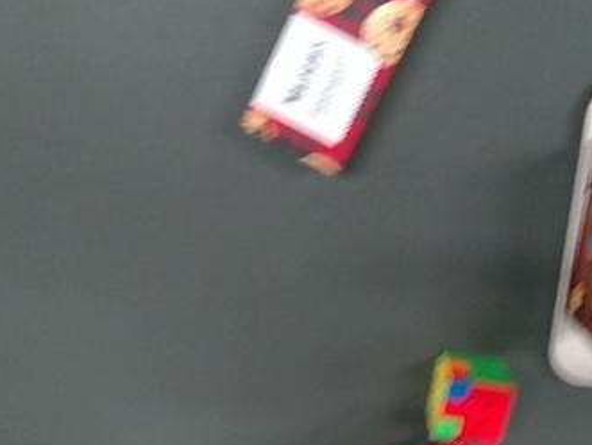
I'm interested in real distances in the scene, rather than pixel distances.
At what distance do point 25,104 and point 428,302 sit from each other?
34.1 centimetres

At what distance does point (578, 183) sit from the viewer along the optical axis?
1.628ft

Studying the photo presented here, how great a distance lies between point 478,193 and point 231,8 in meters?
0.22

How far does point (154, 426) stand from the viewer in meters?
0.60

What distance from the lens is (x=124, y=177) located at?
1.761 feet

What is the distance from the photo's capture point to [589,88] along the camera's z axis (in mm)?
490

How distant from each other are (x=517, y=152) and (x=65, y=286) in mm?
368

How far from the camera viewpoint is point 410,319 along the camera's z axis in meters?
0.55

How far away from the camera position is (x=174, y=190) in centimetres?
53.8

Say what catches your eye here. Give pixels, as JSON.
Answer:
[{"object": "box", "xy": [328, 50]}]

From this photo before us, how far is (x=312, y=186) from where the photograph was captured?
0.53 metres

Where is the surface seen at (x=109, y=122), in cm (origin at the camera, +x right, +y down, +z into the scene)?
(-13.7, -7.3, 52.6)

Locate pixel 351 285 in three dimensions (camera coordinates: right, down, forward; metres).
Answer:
(0.044, 0.050, 0.549)

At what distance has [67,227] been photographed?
55.0cm

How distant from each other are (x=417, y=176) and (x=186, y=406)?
27.6 centimetres
